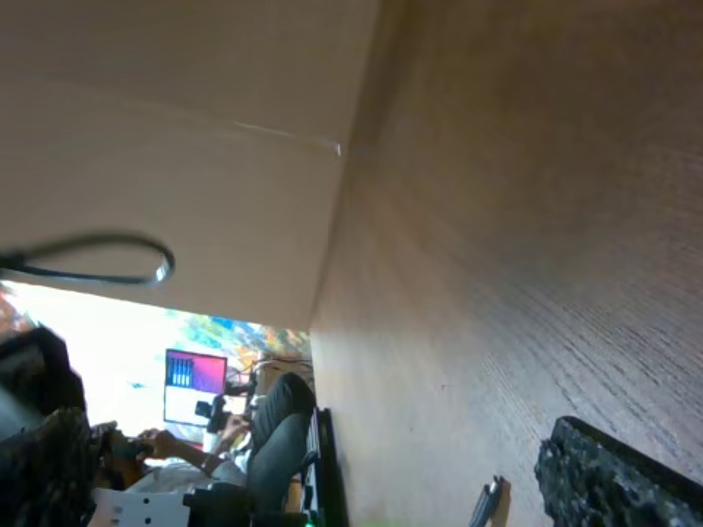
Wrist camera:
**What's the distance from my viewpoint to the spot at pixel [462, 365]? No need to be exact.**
Approx. 31 centimeters

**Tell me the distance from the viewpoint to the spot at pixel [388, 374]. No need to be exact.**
Approx. 44 centimeters

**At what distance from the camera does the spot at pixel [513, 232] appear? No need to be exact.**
Approx. 28 centimeters

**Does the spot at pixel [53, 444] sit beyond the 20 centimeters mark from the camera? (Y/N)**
N

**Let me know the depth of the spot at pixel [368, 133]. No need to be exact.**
Approx. 71 centimeters

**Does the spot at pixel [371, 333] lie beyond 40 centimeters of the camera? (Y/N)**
Y

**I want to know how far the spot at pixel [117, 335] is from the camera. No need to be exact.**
Approx. 237 centimeters

